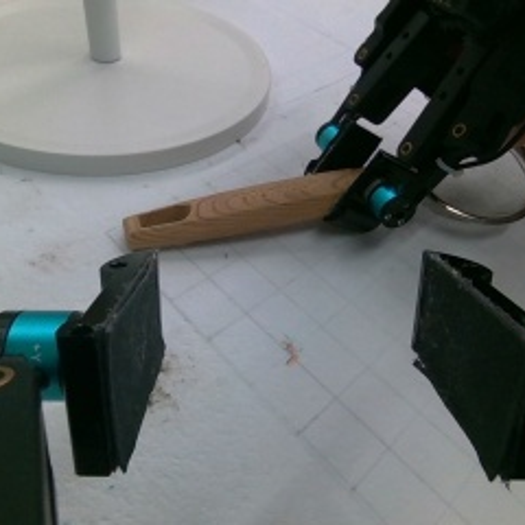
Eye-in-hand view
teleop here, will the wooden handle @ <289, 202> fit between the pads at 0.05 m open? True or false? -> True.
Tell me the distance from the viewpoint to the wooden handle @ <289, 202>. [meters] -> Maybe 0.21 m.
